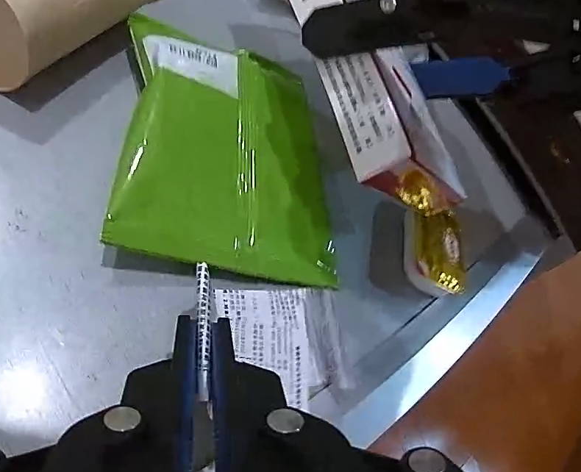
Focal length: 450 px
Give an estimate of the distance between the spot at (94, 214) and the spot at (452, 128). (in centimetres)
24.1
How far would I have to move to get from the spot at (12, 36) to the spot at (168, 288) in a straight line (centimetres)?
10.8
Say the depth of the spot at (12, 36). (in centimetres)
12.6
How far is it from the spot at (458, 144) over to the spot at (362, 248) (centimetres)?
13.4
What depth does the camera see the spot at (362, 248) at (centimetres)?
20.2
